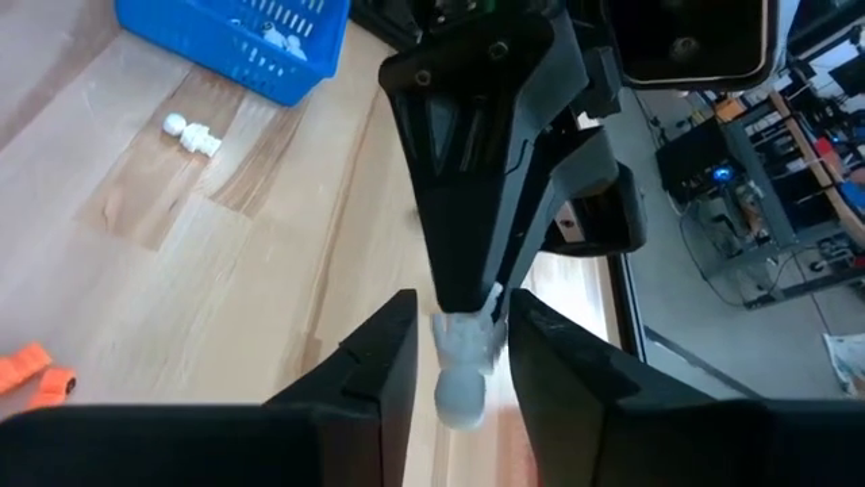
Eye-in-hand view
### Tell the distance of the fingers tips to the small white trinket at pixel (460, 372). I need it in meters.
about 0.014 m

